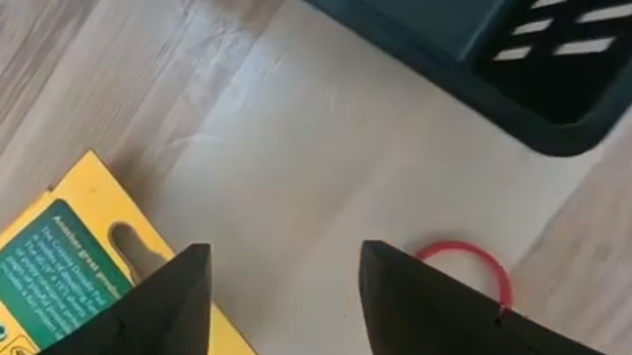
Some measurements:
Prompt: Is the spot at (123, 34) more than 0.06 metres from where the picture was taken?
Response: yes

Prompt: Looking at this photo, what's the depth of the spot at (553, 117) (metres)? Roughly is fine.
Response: 0.09 metres

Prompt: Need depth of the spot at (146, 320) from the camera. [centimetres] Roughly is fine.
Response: 7 centimetres

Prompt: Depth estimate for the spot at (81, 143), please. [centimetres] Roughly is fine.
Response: 14 centimetres

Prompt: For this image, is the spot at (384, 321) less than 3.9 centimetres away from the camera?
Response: no

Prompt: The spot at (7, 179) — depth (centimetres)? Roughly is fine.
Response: 14 centimetres

